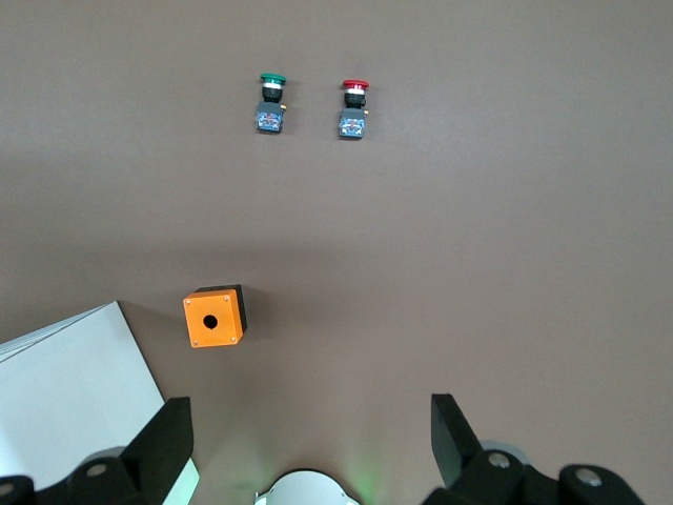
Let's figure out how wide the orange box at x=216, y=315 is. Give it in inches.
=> 3.3 inches
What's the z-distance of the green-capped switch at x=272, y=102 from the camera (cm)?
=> 58.9 centimeters
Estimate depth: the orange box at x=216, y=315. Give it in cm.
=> 60.3 centimeters
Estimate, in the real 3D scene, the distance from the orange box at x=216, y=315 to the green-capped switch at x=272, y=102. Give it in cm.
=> 32.3 centimeters
